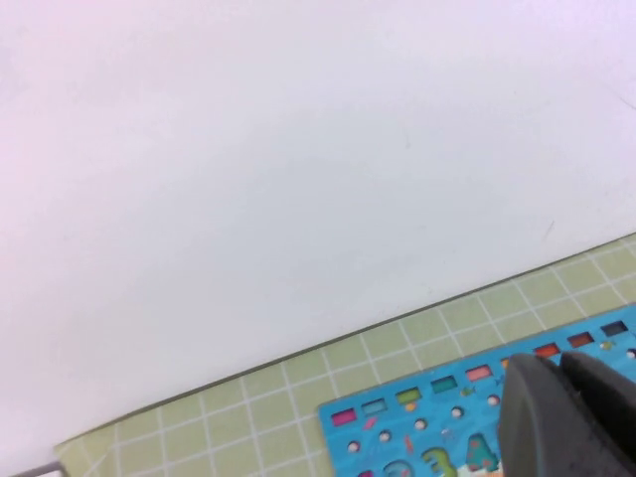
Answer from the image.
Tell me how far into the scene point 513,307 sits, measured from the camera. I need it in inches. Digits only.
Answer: 27.7
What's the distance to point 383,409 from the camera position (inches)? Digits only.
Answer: 25.0
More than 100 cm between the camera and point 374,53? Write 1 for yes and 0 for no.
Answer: 0
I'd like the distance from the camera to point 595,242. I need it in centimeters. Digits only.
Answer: 72.4
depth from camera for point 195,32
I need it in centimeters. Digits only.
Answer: 38.8
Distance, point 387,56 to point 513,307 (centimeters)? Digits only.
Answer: 37.6
